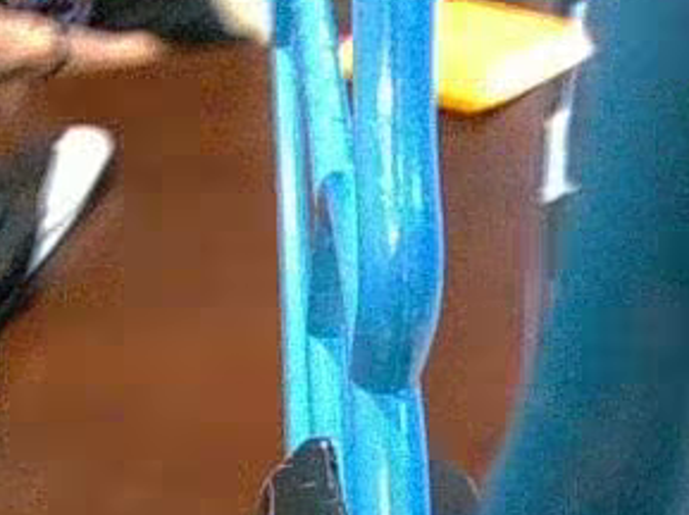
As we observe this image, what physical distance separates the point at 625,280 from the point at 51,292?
416mm

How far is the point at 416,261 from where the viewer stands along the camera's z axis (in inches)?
2.83

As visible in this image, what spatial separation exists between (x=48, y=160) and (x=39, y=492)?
0.31 meters

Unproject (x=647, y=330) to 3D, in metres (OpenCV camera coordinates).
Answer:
(0.022, 0.005, 0.072)

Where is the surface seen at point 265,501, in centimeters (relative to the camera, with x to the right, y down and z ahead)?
(-0.7, 2.1, 8.3)

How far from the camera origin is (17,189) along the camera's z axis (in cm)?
55.9

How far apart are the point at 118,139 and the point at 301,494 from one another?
0.57 metres

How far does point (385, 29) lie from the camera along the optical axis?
0.07 metres

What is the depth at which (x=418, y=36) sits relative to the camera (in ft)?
0.25

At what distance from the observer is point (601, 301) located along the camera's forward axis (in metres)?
0.07

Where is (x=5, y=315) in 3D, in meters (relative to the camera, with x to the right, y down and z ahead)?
(-0.159, 0.027, 0.441)

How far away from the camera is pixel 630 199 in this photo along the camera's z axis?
68mm

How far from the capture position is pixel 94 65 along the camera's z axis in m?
0.80

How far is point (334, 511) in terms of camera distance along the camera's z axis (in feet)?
0.27

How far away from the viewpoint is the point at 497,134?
54.4cm
